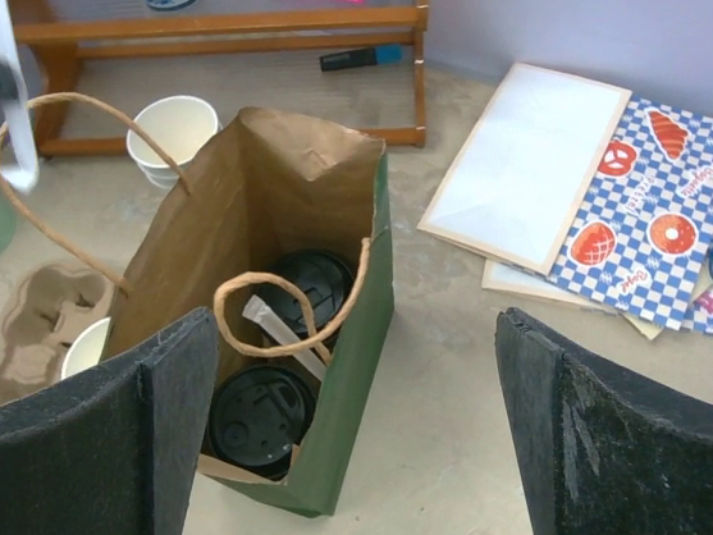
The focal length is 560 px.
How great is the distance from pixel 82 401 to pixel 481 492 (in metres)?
0.468

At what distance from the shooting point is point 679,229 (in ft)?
1.840

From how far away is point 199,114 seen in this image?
1.753 feet

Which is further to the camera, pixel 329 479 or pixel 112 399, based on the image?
pixel 329 479

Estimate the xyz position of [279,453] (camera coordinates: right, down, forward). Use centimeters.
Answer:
(-5.5, 13.3, 39.7)

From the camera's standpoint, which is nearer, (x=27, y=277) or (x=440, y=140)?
(x=27, y=277)

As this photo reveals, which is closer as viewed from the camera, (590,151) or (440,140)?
(590,151)

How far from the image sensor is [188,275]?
1.204ft

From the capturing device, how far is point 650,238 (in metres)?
0.562

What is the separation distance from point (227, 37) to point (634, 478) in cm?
78.0

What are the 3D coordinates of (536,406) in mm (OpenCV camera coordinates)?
(37, 29, 115)

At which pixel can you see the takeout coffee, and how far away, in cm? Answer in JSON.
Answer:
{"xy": [261, 414], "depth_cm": 41.4}

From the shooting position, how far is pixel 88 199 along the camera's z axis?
676 millimetres

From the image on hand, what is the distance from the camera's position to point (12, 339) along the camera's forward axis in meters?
0.530

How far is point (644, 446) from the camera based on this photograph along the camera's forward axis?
7.2 cm

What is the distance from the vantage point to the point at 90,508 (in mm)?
80

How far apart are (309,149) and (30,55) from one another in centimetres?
59.8

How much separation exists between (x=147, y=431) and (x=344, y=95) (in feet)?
2.193
